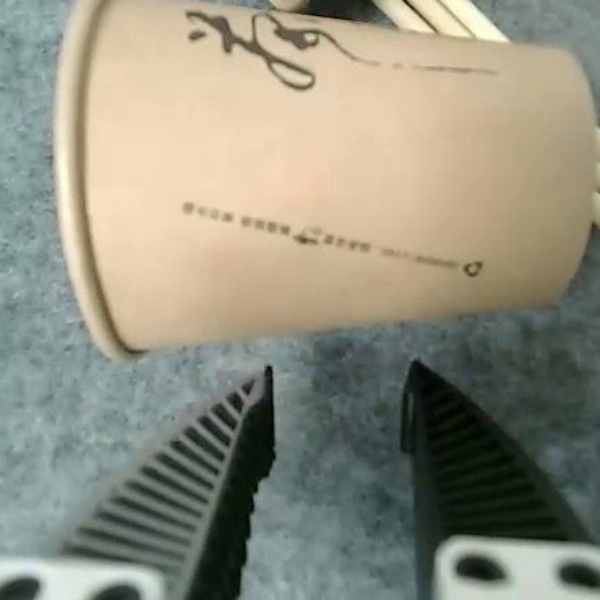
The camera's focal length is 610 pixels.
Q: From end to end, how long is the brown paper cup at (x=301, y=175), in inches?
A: 3.3
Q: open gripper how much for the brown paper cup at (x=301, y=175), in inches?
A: 2.1
